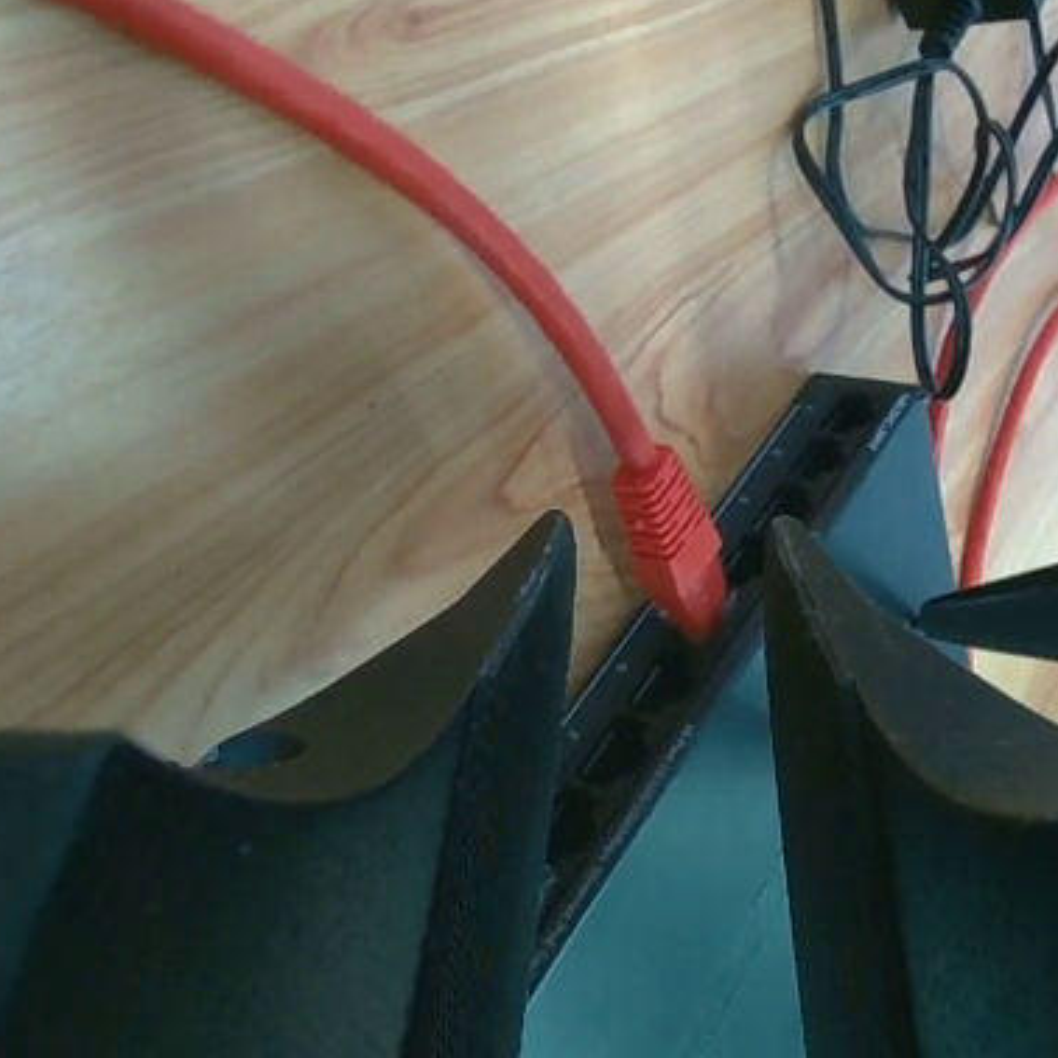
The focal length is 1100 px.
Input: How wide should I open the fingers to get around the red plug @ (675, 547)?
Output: 15 mm.
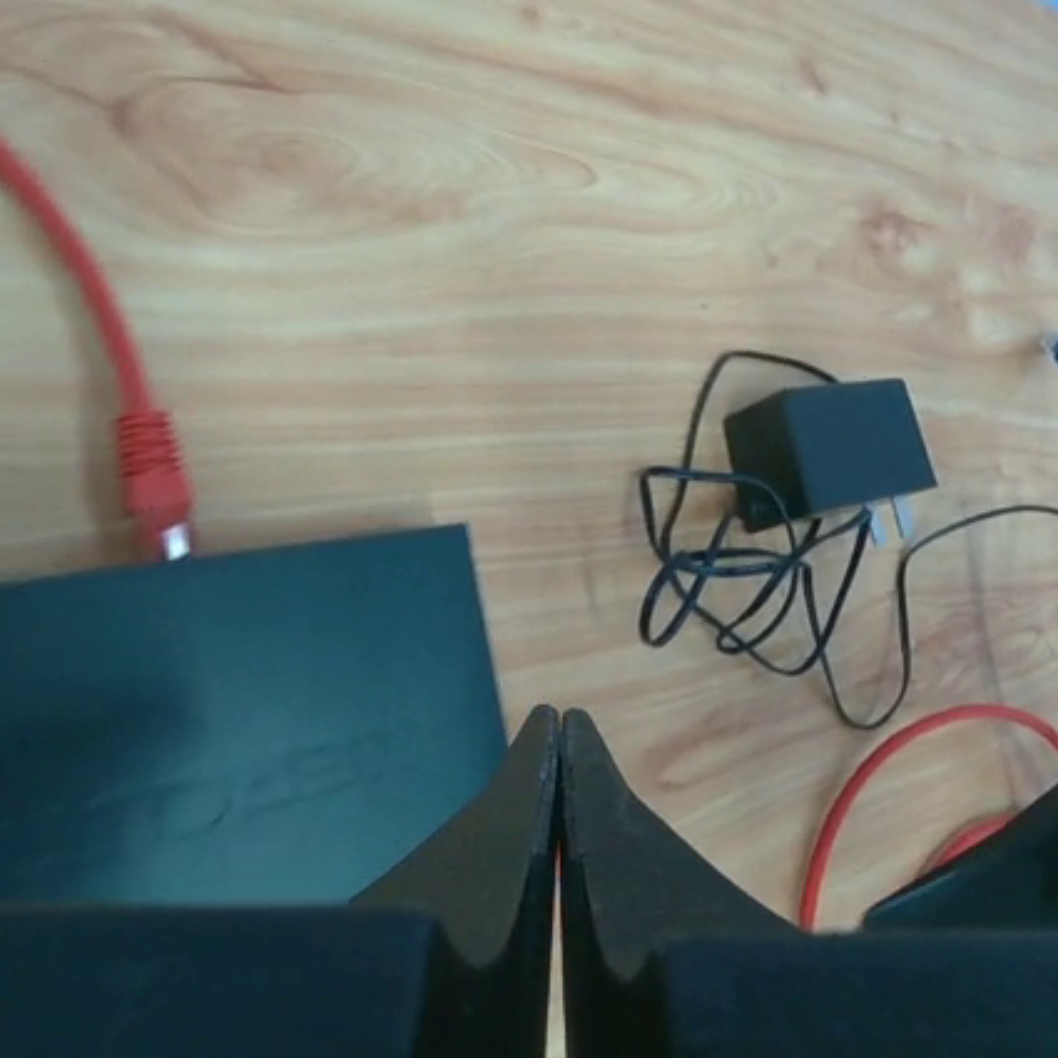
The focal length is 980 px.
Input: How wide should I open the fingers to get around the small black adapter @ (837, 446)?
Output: 43 mm.
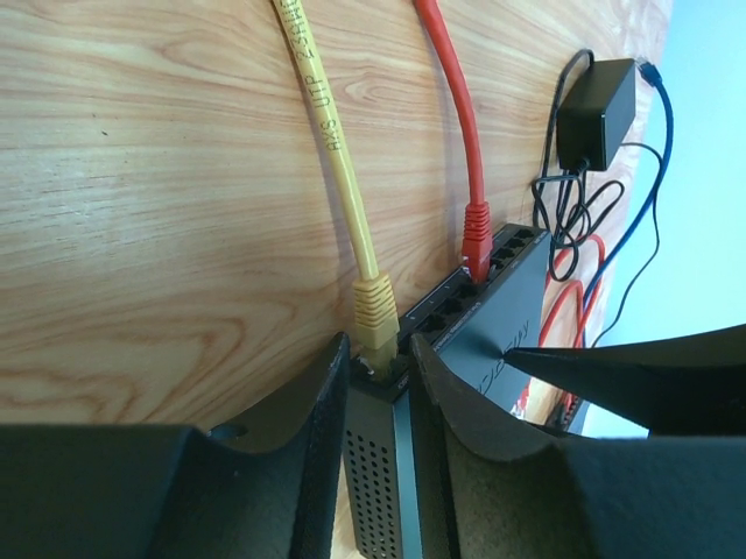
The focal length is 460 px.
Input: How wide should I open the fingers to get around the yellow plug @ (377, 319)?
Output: 14 mm.
